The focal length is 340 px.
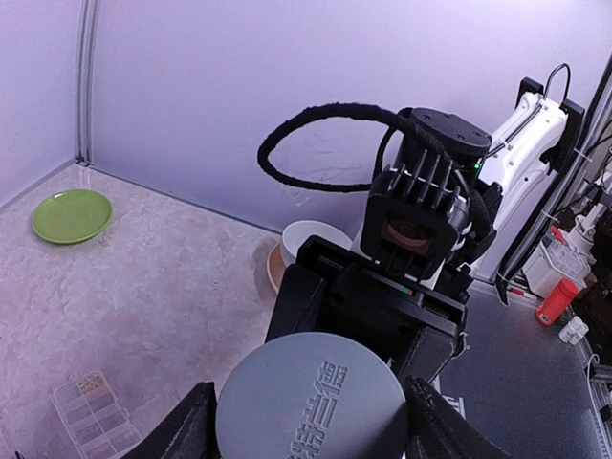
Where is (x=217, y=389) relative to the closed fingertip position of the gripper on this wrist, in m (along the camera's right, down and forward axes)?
(-0.105, 0.134, 0.258)

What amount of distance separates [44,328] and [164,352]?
6.56 inches

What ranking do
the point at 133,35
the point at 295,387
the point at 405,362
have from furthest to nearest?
the point at 133,35 > the point at 405,362 > the point at 295,387

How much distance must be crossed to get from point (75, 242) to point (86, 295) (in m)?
0.115

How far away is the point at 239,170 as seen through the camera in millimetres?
663

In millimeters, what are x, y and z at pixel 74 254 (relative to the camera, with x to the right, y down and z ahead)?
(-359, 38, 435)

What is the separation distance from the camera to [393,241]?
5.23 inches

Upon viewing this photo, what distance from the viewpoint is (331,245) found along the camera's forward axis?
18.5 centimetres

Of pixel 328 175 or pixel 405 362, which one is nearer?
pixel 405 362

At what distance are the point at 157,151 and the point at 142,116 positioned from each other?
8.4 centimetres

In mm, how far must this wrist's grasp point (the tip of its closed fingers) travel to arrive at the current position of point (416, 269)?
73

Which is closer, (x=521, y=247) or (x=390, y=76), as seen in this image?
(x=390, y=76)

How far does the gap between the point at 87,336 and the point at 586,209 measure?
1506mm

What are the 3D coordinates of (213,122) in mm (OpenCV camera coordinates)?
(-180, -207, 616)

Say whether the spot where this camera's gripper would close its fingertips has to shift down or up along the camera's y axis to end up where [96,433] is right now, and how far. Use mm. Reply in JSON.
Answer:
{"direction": "down", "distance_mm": 160}

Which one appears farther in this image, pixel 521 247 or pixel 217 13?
pixel 521 247

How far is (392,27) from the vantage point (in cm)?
47.6

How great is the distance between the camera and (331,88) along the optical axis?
551 millimetres

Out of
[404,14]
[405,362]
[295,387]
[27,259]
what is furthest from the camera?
[404,14]

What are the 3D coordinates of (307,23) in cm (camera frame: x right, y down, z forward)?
(0.1, -34.6, 49.5)

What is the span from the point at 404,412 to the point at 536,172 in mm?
428

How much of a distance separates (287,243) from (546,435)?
1.757 ft

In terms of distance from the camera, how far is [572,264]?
2.090ft

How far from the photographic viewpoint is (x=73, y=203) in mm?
506

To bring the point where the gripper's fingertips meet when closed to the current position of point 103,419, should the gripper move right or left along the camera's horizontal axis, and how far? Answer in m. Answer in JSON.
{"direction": "left", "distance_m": 0.217}

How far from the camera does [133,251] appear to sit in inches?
19.03

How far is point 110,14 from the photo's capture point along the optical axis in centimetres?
51.5
